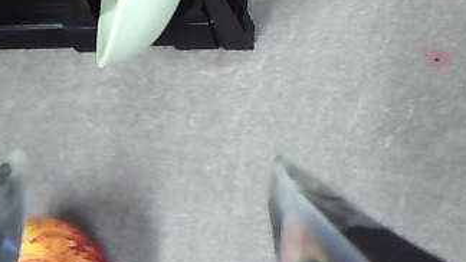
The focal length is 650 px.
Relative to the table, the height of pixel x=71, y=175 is 0.0 centimetres.
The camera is 30.7 centimetres above the table.
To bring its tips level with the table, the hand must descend 18.1 centimetres.
